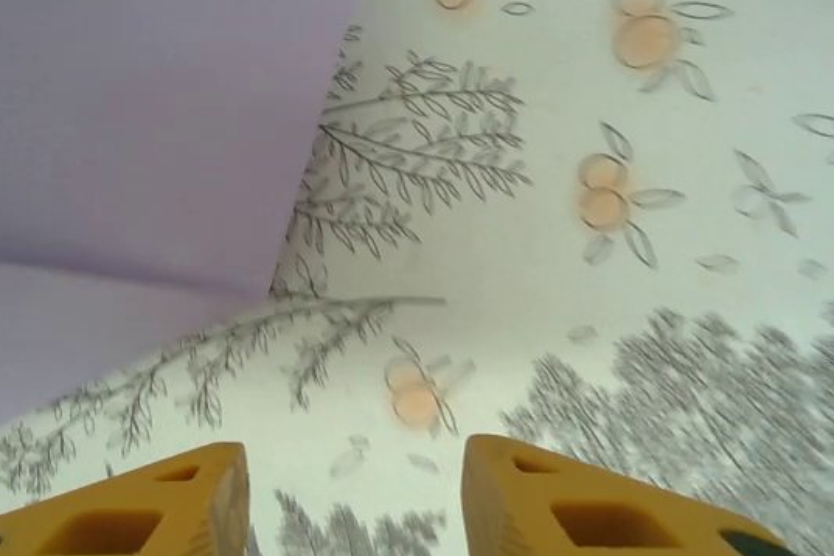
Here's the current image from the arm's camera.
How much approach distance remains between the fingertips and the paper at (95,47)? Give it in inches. Roughly 2.9 inches
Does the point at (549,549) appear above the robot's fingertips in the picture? No
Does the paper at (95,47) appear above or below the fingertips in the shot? Above
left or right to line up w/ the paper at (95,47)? Left
